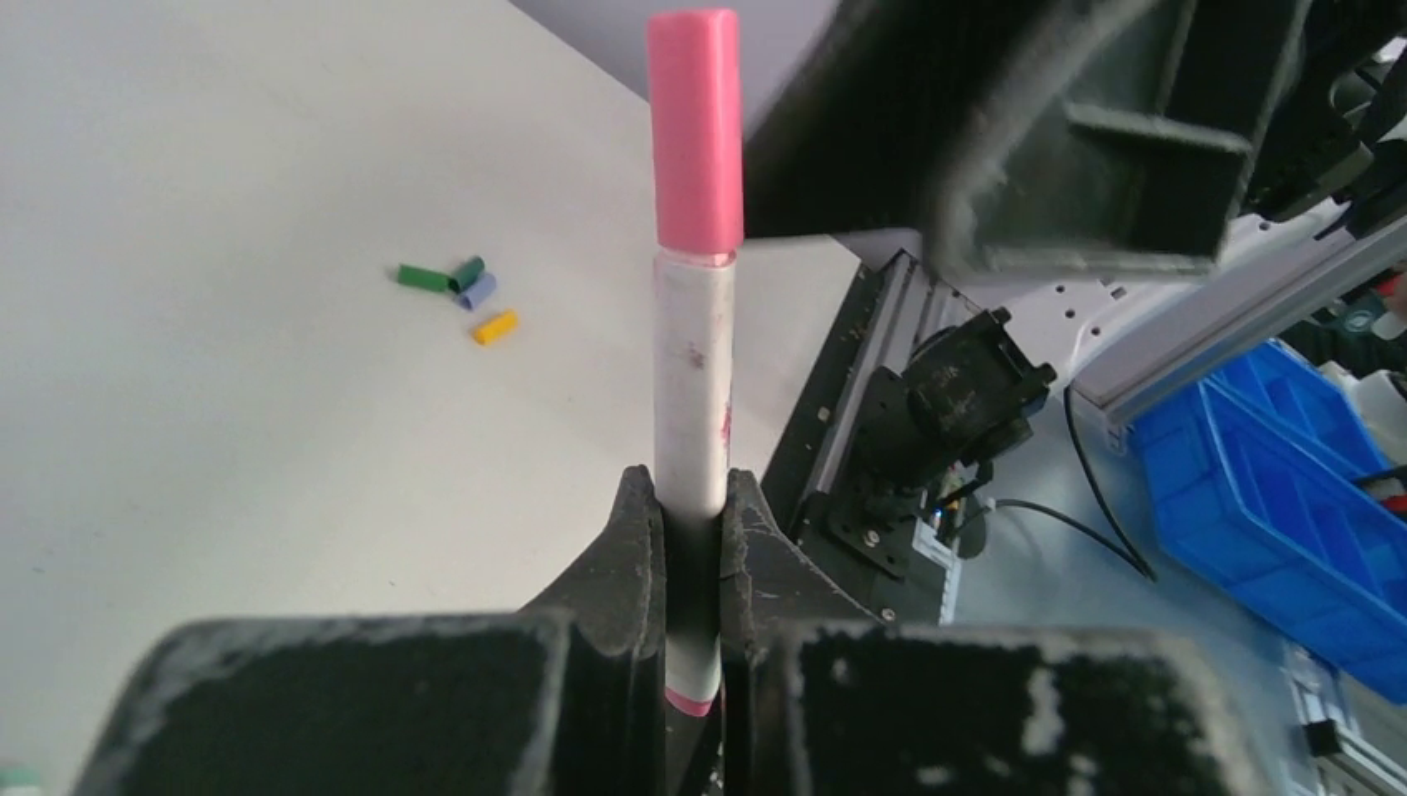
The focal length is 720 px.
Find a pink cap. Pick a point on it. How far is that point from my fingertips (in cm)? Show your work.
Where the fingertips would meet: pixel (700, 486), depth ≈ 14.9 cm
Pink cap: pixel (691, 37), depth ≈ 8.4 cm
Forward = object depth - fingertip depth = 8.4 - 14.9 = -6.5 cm
Right of the fingertips ≈ 0.0 cm
Down from the fingertips ≈ -6.1 cm
Distance = sqrt(forward^2 + right^2 + down^2) = sqrt((-6.5)^2 + 0.0^2 + (-6.1)^2) = 8.9 cm
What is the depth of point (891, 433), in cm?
51.8
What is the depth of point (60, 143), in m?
0.40
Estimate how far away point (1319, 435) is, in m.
0.94
